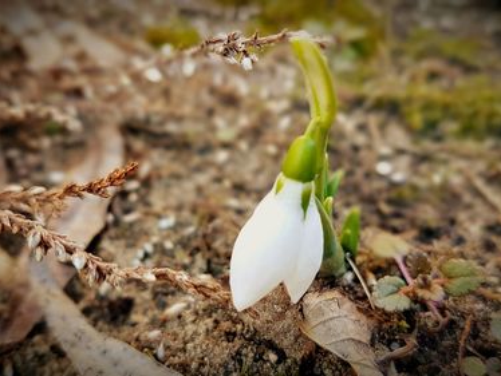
Q1. How much distance separates the camera from the green flower stem located at (320, 138)?
A1. Looks like 6.9 in.

Q2. Relative to the camera, is the drooping white flower located at (277, 245) nearer than the fallen dry leaf located at (68, 225)? Return a boolean.
A2. true

Q3. For the log: distance between the green flower stem located at (320, 138) and the drooping white flower located at (277, 245)?
A3. That's roughly 1.0 in.

Q4. Estimate depth: the plant sprout located at (296, 205).
A4. About 6.6 in from the camera.

Q5. i need the depth for the dried brown stem located at (74, 249)
A5. 6.8 in from the camera.

Q6. Looking at this photo, what's the depth of the surface at (227, 228)?
A6. Its depth is about 8.7 in.

Q7. What is the depth value of the surface at (166, 12)?
A7. Maybe 12.7 in.

